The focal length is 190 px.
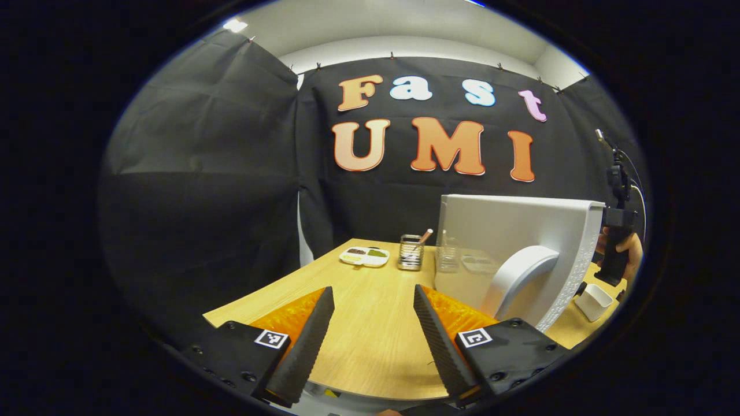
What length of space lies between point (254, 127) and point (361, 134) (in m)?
0.550

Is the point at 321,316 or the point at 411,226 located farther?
the point at 411,226

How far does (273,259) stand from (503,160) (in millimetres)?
1312

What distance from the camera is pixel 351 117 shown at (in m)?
0.906

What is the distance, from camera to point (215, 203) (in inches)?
19.52

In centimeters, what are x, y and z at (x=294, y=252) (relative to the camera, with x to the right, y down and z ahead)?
(-45.6, 28.6, 102.6)

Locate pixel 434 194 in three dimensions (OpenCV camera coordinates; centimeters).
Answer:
(31.5, -9.3, 86.5)

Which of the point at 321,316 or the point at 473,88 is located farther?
the point at 473,88

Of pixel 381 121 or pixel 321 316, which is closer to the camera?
pixel 321 316

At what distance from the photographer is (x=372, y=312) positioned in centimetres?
31.1

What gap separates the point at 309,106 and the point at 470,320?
1.272 metres

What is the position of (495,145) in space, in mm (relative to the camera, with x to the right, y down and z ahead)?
(636, -378, 724)

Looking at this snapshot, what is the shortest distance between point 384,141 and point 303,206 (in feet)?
2.042

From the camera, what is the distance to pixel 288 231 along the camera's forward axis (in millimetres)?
957

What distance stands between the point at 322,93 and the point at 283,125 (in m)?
0.359

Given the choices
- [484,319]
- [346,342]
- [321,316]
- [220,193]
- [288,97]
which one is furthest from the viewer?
[288,97]

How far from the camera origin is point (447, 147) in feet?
2.638

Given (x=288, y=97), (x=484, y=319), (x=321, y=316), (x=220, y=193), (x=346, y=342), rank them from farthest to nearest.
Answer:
(x=288, y=97) → (x=220, y=193) → (x=346, y=342) → (x=321, y=316) → (x=484, y=319)

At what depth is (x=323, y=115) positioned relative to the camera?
37.40 inches

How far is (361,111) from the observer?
888mm

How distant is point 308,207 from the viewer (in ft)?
3.470

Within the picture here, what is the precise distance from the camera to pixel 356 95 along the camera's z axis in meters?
0.881

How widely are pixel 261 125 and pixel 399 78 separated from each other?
2.680 feet
